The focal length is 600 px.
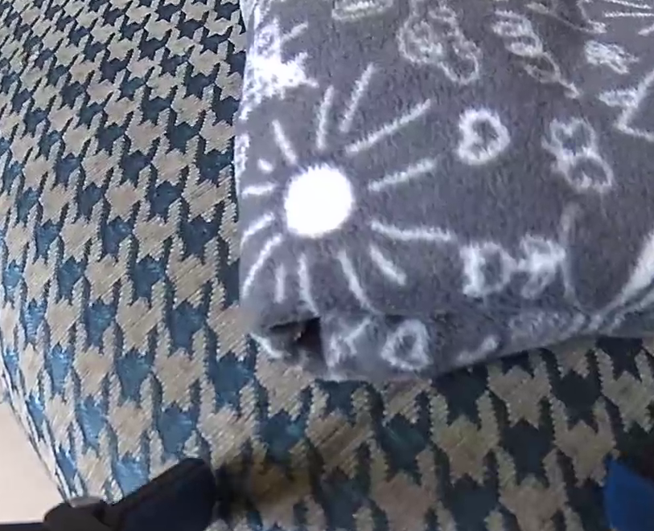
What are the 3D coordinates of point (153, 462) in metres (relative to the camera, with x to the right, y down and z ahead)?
(-0.052, 0.055, 0.162)

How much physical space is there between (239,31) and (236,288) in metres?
0.149

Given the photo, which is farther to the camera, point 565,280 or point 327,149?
point 327,149

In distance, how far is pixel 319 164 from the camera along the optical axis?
13.4cm

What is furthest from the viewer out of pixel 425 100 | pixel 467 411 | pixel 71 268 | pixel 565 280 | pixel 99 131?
pixel 99 131

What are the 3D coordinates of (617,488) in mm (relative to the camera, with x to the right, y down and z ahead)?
(67, 51, 120)

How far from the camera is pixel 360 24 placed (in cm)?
14.7

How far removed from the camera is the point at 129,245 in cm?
20.2

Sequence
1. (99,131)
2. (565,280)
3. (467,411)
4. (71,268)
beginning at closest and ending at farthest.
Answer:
(565,280), (467,411), (71,268), (99,131)

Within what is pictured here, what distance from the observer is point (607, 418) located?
5.84 inches

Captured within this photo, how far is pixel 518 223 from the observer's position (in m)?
0.115

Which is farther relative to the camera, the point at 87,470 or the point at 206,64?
the point at 206,64

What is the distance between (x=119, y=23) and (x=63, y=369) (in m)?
0.194

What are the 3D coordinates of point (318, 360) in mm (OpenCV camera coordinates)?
(-2, 24, 153)

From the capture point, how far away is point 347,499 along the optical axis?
14.5 centimetres

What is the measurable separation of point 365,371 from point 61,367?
0.107 m

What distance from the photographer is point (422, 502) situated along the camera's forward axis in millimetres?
141

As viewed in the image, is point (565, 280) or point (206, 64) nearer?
point (565, 280)

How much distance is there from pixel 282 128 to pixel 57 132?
15.2cm

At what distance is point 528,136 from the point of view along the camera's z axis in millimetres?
125

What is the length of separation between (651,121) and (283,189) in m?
0.089

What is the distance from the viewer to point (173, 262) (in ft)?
0.639
